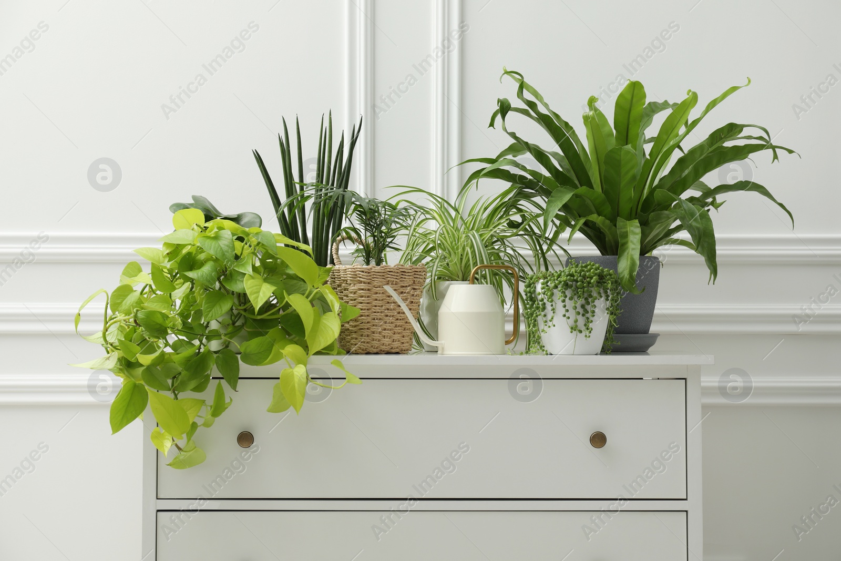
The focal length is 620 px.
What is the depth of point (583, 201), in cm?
121.7
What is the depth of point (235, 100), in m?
1.624
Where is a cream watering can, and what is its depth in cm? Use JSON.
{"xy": [470, 317], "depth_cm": 115.1}
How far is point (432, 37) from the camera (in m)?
1.620
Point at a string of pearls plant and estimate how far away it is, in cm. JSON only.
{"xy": [573, 305], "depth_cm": 112.0}
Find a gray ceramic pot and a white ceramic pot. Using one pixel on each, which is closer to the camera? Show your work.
Gray ceramic pot: at (630, 301), depth ≈ 123.9 cm
White ceramic pot: at (568, 339), depth ≈ 112.1 cm
Depths: 112.1 < 123.9
Closer: white ceramic pot
